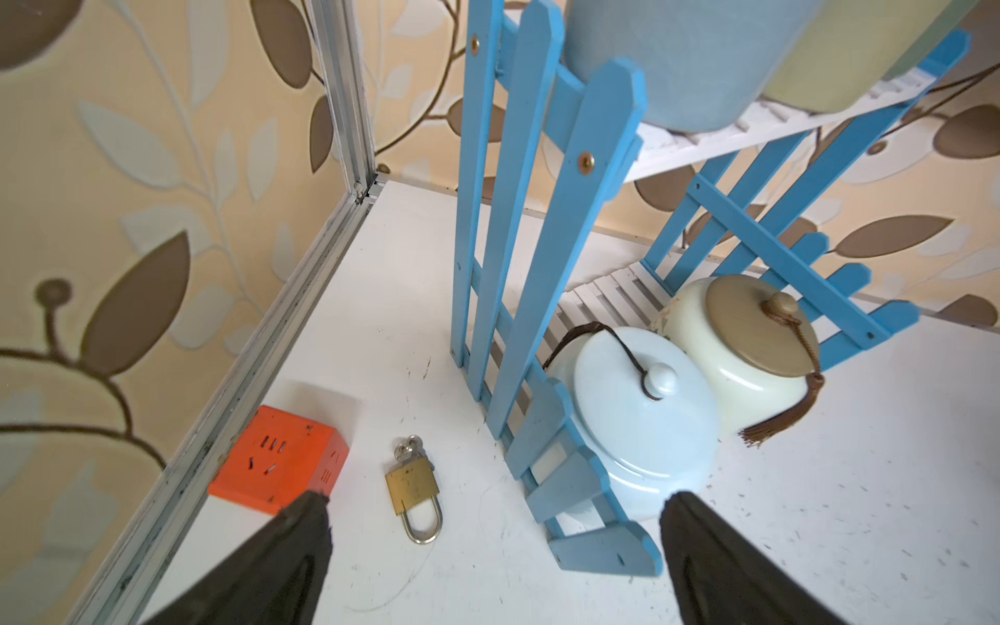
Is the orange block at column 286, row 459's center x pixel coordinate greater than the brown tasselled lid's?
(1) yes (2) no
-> (2)
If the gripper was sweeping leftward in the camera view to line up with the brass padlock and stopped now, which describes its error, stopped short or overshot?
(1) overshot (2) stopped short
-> (2)
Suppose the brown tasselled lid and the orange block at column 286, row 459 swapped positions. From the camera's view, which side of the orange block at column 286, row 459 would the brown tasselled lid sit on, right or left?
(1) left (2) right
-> (1)
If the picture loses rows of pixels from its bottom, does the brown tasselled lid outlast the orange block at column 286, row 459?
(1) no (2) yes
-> (2)
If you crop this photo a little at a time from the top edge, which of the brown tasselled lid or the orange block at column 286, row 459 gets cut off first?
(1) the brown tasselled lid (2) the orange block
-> (1)
